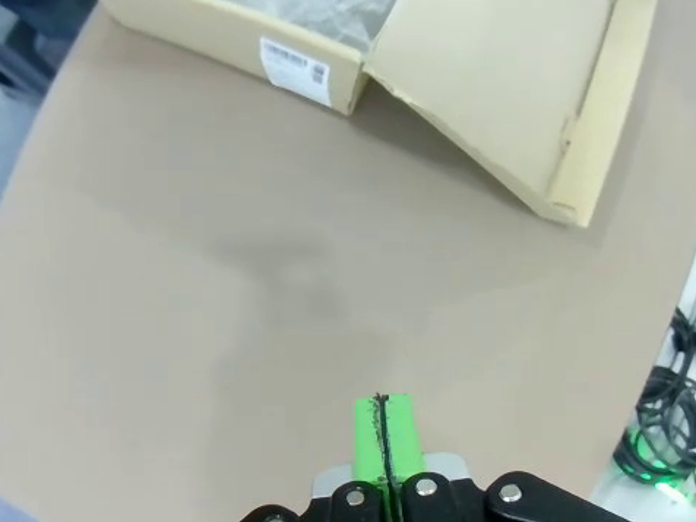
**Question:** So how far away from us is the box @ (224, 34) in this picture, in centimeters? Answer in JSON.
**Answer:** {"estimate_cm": 33.5}

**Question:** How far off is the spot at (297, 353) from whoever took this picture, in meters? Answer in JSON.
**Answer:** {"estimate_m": 0.416}

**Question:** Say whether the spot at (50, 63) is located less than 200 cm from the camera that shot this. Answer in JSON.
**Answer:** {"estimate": true}

